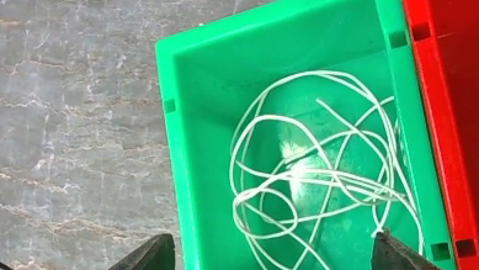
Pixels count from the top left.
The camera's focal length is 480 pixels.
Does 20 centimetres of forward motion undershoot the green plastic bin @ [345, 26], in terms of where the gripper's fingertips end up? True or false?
False
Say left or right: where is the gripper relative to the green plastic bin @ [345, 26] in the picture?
Left
